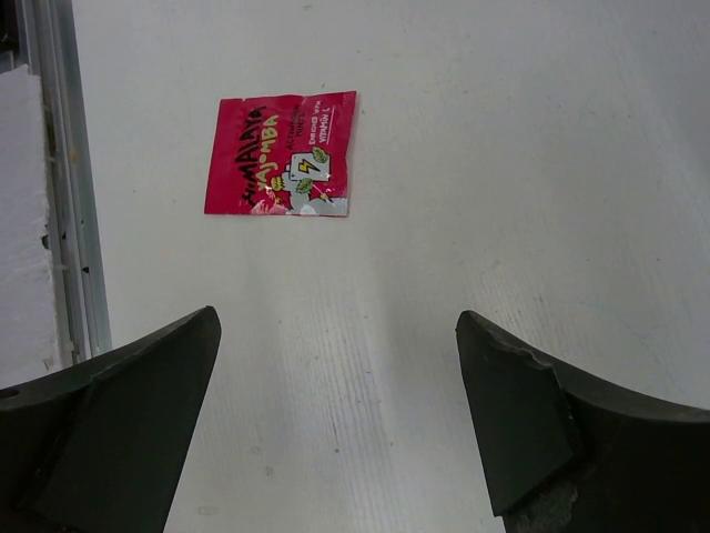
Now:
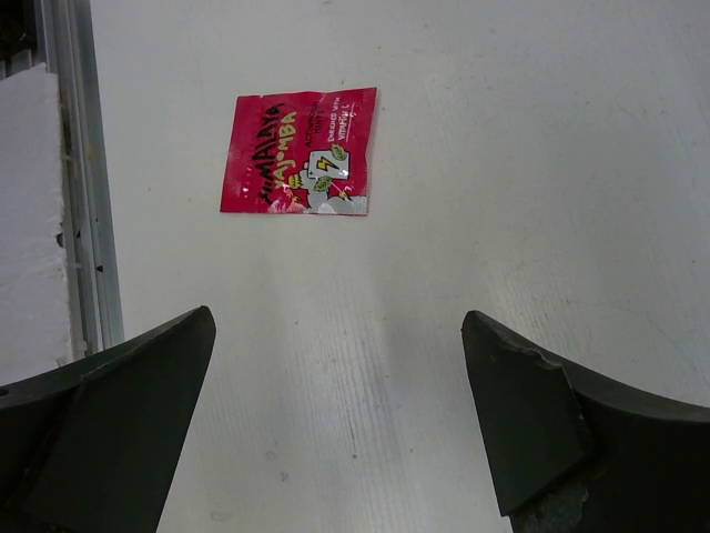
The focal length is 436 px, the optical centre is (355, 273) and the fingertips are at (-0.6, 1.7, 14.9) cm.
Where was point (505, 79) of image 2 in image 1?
[480, 83]
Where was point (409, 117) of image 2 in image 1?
[388, 120]
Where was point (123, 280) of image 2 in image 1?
[109, 281]
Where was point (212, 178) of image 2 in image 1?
[196, 180]
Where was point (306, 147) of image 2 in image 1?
[288, 149]
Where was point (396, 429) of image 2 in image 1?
[377, 423]
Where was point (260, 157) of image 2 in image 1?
[243, 159]
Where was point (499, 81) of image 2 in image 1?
[475, 85]
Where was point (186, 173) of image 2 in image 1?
[171, 175]
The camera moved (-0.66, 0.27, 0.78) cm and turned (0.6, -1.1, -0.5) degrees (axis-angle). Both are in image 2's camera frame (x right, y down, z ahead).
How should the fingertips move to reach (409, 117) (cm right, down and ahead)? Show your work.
Match in image 1: (388, 120)
Lens distortion: small, but the point shifts too little to triangulate reliably
Estimated depth ≈ 28.6 cm
Right of the camera = (x − centre x) × depth / focal length = (409 − 355) × 28.6 / 436 = 3.5 cm
Down from the camera = (y − centre y) × depth / focal length = (117 − 273) × 28.6 / 436 = -10.2 cm
From the fingertips = (right, down, depth) − fingertips = (3.5, -10.2, 28.6) − (-0.6, 1.7, 14.9) = (4.1, -11.9, 13.7) cm
If I closed now, would that point be between the fingertips? no
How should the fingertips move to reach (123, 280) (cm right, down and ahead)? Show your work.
Match in image 1: (109, 281)
Lens distortion: small
Without the rotation = (109, 281) rotated by (-0.6, 1.1, 0.5) degrees = (120, 283)
Disparity in x = 120 − 123 = -3 px, too small to triangulate
Estimated depth ≈ 32.3 cm
Right of the camera = (x − centre x) × depth / focal length = (123 − 355) × 32.3 / 436 = -17.2 cm
Down from the camera = (y − centre y) × depth / focal length = (280 − 273) × 32.3 / 436 = 0.5 cm
From the fingertips = (right, down, depth) − fingertips = (-17.2, 0.5, 32.3) − (-0.6, 1.7, 14.9) = (-16.6, -1.2, 17.4) cm
If I closed now, would that point be between the fingertips? no
